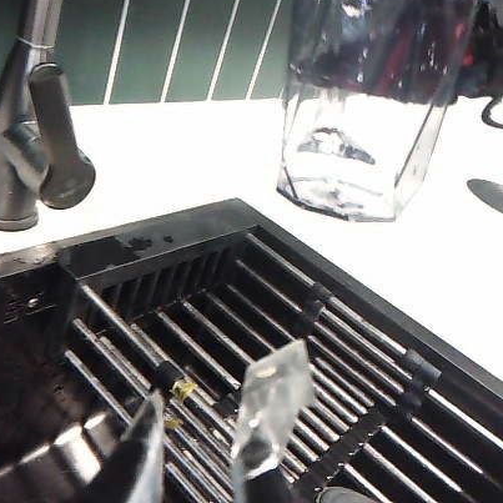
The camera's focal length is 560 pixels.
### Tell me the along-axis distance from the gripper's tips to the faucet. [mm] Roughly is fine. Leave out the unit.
273

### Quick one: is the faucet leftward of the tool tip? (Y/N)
Y.

